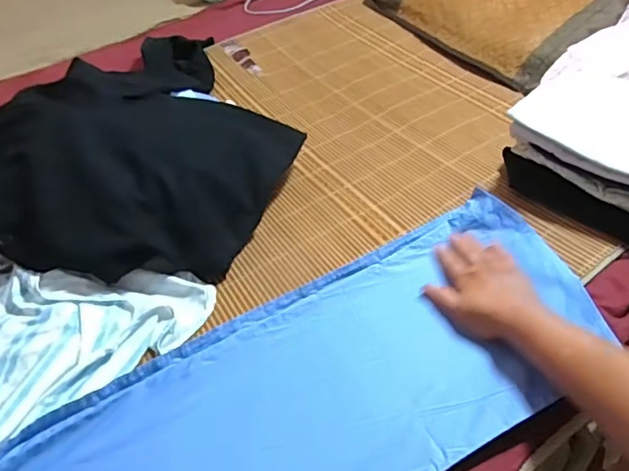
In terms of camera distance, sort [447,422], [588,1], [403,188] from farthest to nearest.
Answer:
1. [588,1]
2. [403,188]
3. [447,422]

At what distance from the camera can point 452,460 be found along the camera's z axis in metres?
0.460

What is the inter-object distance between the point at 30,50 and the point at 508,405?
150.7cm

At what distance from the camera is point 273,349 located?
59.2 centimetres

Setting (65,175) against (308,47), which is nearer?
(65,175)

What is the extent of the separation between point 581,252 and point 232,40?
3.052 feet

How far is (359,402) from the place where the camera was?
1.773 feet

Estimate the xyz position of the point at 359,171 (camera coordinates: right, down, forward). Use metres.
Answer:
(0.073, -0.101, 0.829)

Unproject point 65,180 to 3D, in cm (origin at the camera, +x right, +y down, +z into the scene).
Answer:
(-28.0, -6.5, 65.6)

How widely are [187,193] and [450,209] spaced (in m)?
0.349

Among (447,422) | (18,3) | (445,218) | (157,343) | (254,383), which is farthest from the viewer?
(18,3)

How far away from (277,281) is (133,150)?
0.247 meters

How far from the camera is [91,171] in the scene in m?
0.670

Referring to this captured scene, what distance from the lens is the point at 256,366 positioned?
1.902 ft

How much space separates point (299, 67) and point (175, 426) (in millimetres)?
791

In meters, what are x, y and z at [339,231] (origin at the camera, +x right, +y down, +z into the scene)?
(0.038, -0.006, 0.741)

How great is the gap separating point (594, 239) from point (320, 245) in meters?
0.358

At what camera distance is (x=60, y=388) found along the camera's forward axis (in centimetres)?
58.9

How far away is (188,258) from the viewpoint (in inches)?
26.79

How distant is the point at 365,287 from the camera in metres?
0.643

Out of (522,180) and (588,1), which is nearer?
(522,180)

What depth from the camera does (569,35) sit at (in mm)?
893

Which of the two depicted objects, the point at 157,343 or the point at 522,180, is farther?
the point at 522,180
